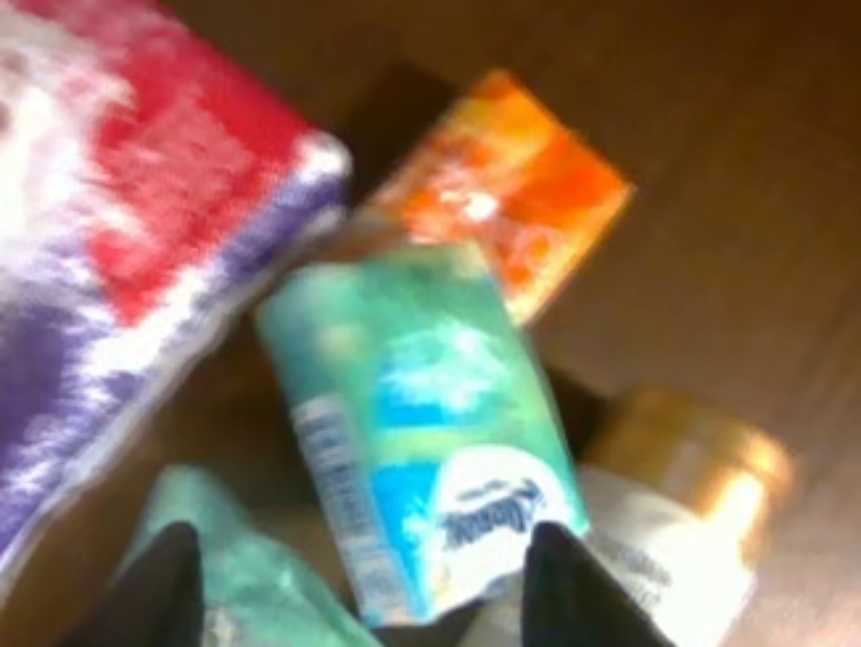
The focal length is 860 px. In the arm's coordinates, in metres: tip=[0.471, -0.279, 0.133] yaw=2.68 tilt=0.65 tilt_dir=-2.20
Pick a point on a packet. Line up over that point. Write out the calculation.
Packet: at (423, 408)
Going straight down, the gripper lands at: (286, 496)
Gap right in the picture: about 0.026 m
Gap up in the picture: about 0.021 m
Picture right, in the arm's axes = (cos(yaw), sin(yaw)) = (cos(2.68), sin(2.68)) = (-0.895, 0.445)
Picture up, in the arm's axes = (-sin(yaw), cos(yaw)) = (-0.445, -0.895)
Move = gap right * picture right + gap up * picture up = 0.026 * (-0.895, 0.445) + 0.021 * (-0.445, -0.895) = (-0.033, -0.007) m
Goal = tip + move = (0.471, -0.279) + (-0.033, -0.007) = (0.438, -0.286) m
Length of the move = sqrt((-0.033)^2 + (-0.007)^2) = 0.034 m
Lined up before the move (within 0.02 m)? 0.034 >= 0.02, so no
